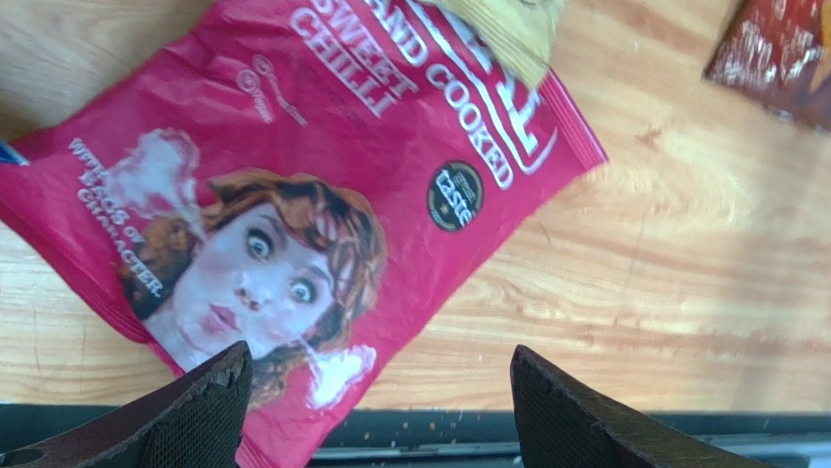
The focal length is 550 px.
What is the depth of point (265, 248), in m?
0.224
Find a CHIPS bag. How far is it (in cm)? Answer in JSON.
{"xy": [806, 55], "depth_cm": 36.1}
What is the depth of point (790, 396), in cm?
54.7
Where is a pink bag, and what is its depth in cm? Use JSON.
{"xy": [271, 197], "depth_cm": 22.9}
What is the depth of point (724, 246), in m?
0.433
